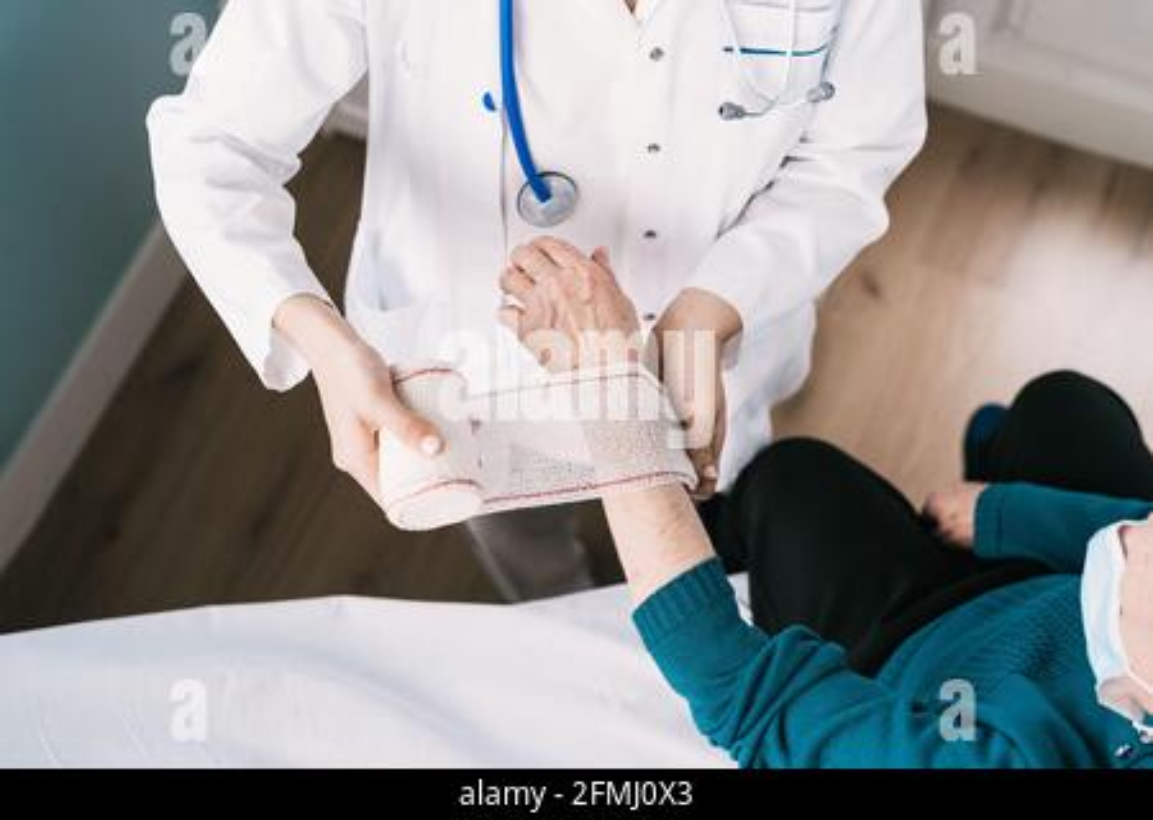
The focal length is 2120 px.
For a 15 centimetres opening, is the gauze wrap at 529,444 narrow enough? Yes
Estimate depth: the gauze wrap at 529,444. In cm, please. 169.3 centimetres
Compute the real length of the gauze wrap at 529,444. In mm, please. 240 millimetres
